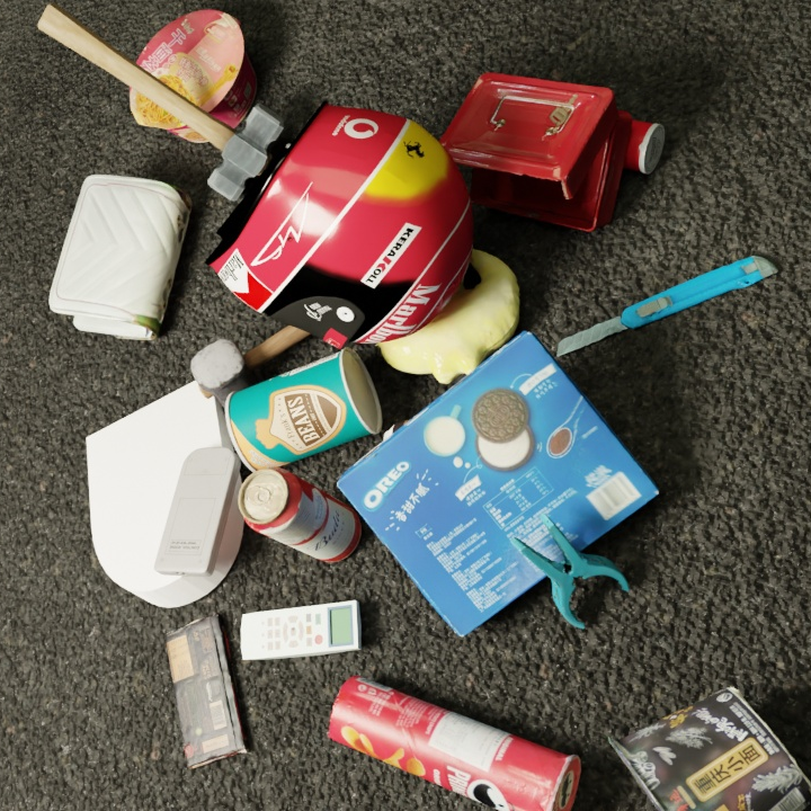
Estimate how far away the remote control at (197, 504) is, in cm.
115.3
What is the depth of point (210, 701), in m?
1.127
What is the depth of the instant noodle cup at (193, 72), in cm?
139.4
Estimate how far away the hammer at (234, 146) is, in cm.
128.9
